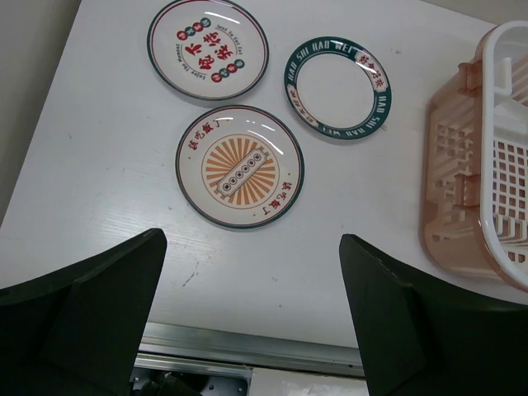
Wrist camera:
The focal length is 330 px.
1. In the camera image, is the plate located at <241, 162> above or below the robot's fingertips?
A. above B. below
A
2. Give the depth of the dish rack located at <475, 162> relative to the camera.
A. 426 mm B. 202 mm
A
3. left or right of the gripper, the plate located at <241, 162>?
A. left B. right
A
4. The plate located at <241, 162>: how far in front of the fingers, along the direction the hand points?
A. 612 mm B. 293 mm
B
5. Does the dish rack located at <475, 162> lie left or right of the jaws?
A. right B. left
A
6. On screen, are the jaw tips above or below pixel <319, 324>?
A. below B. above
B
